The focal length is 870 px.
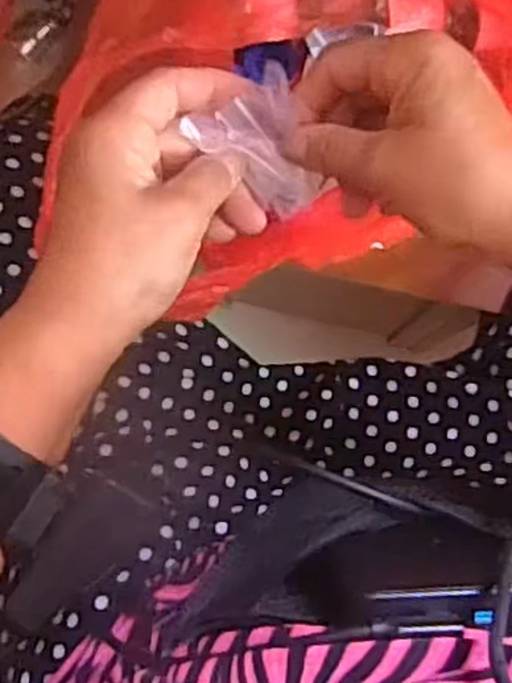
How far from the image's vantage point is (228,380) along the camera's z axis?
0.535 meters

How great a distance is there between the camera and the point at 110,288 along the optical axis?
1.144ft

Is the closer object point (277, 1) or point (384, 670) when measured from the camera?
point (384, 670)

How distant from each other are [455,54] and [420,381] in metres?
0.242

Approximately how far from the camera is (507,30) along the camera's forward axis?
1.565ft

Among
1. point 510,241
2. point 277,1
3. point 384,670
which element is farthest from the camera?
point 277,1

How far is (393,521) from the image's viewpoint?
0.381 meters

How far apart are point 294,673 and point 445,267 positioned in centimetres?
29.1

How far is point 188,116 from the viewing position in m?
0.386

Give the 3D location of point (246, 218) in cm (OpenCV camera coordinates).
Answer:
(-0.4, -5.6, 40.3)

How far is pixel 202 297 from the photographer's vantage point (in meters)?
0.489

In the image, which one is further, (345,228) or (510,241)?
(345,228)

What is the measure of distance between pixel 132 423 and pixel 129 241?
0.560 ft

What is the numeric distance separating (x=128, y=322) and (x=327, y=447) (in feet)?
0.747

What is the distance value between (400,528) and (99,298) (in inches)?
6.44

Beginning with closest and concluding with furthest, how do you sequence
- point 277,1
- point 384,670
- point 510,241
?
point 384,670, point 510,241, point 277,1

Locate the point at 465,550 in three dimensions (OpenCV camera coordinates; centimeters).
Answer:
(9.1, 9.1, 37.0)

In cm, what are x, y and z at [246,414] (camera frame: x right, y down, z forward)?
(-0.6, 4.5, 53.1)

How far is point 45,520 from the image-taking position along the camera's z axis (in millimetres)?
356

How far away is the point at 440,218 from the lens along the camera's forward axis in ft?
1.135

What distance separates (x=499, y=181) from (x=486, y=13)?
0.194m

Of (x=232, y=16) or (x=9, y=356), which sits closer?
(x=9, y=356)

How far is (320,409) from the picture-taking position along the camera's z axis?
0.544 meters
